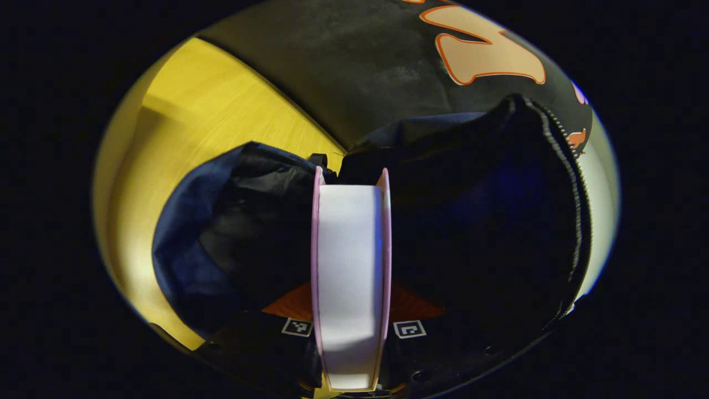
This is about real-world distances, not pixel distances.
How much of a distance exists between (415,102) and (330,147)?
0.789ft

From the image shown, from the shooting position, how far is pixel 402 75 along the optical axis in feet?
0.76

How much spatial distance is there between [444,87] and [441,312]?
1.262 ft

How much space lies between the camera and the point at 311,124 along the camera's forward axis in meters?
0.37

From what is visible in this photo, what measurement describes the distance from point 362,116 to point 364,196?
34.2 cm

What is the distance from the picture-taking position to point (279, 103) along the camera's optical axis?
0.29 m

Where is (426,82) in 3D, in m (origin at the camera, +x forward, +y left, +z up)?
(0.240, -0.133, 0.257)

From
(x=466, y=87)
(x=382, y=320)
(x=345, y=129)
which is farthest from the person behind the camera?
(x=345, y=129)

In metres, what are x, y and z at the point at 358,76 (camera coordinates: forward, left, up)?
(0.247, -0.006, 0.264)

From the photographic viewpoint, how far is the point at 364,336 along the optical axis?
0.215ft

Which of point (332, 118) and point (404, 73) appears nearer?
point (404, 73)

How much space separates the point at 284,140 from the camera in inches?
11.61

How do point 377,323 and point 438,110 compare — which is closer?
point 377,323

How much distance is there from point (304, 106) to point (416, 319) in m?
0.44

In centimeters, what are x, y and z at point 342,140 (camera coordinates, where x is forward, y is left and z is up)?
(44.3, 3.4, 18.9)

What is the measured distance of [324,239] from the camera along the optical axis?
78 millimetres

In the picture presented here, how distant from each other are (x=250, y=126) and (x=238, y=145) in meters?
0.05

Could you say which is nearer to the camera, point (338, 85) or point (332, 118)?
point (338, 85)

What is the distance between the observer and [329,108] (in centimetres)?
33.7

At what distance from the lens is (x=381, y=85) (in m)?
0.26

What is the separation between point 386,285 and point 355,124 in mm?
397

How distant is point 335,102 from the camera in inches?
12.52

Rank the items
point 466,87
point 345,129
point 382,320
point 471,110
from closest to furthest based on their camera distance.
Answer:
1. point 382,320
2. point 466,87
3. point 471,110
4. point 345,129
